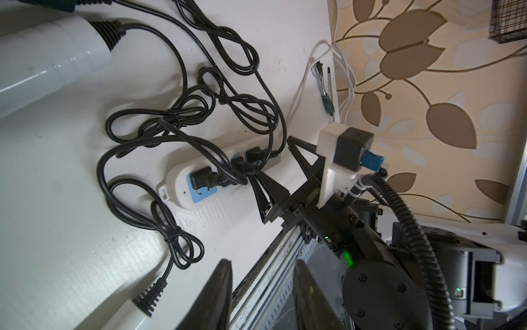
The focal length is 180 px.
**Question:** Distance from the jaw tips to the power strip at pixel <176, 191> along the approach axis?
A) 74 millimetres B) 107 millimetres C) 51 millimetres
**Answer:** B

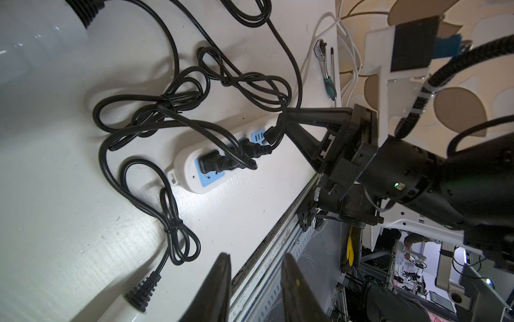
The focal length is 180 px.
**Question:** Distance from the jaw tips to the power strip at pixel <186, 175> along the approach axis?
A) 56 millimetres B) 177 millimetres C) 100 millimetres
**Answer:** C

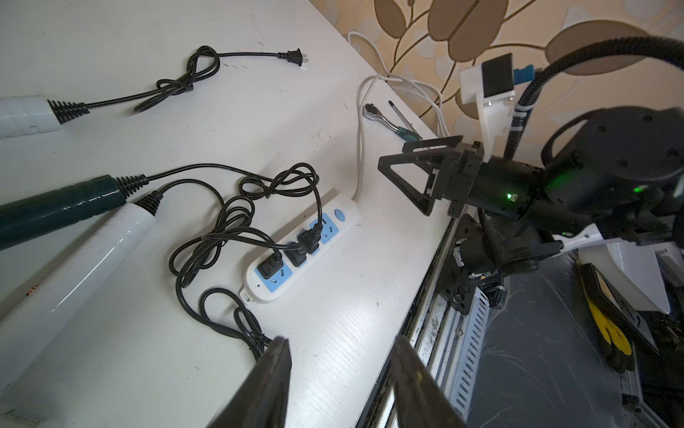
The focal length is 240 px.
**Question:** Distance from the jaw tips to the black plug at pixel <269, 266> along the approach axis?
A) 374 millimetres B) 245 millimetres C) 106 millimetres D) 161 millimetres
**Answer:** D

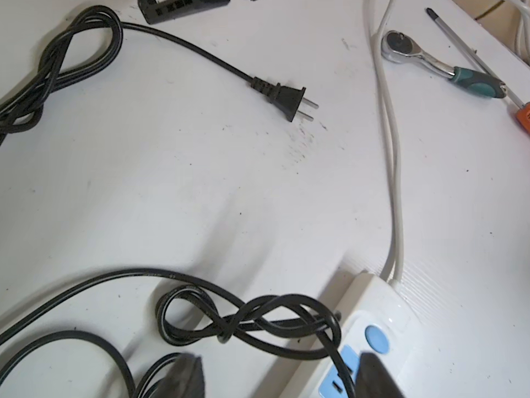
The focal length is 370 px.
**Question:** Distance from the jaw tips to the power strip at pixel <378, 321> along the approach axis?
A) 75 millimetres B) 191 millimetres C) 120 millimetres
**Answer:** C

